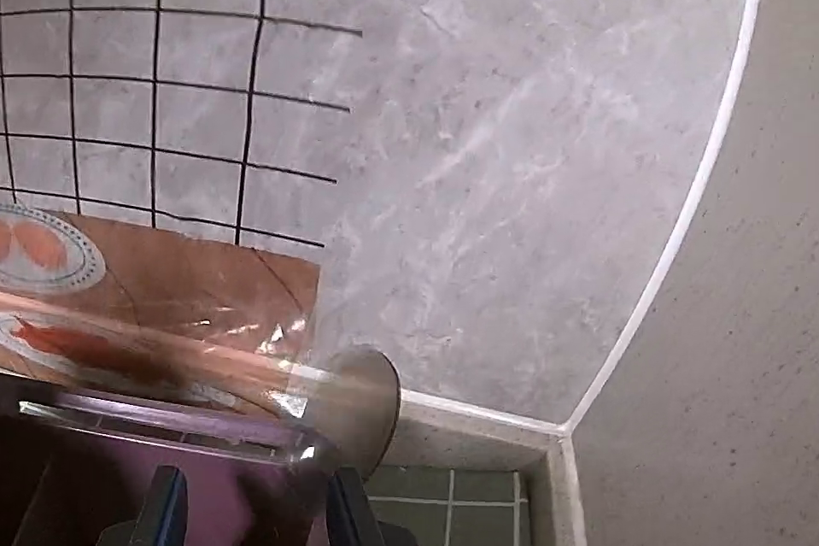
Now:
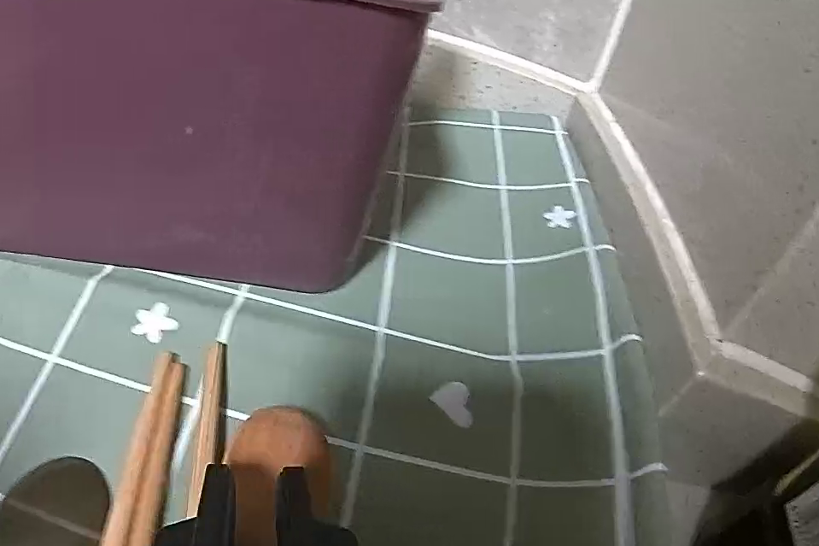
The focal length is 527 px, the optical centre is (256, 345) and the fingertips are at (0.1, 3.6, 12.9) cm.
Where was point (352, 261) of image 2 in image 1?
out of view
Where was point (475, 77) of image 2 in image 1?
[434, 441]
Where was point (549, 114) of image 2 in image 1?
[511, 471]
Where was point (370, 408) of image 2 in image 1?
out of view
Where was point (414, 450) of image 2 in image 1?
out of view
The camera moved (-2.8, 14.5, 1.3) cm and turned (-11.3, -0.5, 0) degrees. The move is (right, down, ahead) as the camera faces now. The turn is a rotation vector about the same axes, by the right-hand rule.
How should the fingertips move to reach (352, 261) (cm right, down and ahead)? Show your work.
In image 1: out of view, so can't triangulate
Depth by eye ≈ 17.8 cm
Right of the camera = (x - centre x) * depth / focal length = (352 - 256) * 17.8 / 527 = 3.2 cm
Down from the camera = (y - centre y) * depth / focal length = (261 - 345) * 17.8 / 527 = -2.8 cm
Offset = (right, down, depth) - fingertips = (3.2, -2.8, 17.8) - (0.1, 3.6, 12.9) = (3.1, -6.4, 4.9) cm
Between the fingers? no
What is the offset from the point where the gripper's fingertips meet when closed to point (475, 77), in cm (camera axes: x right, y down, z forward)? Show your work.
In image 1: (434, 441)
Lens distortion: too large to triangulate
Depth by eye ≈ 24.7 cm
Right of the camera ≈ 12.1 cm
Down from the camera ≈ -14.9 cm
Offset = (right, down, depth) - fingertips = (12.1, -14.9, 24.7) - (0.1, 3.6, 12.9) = (12.0, -18.5, 11.8) cm
Between the fingers? no
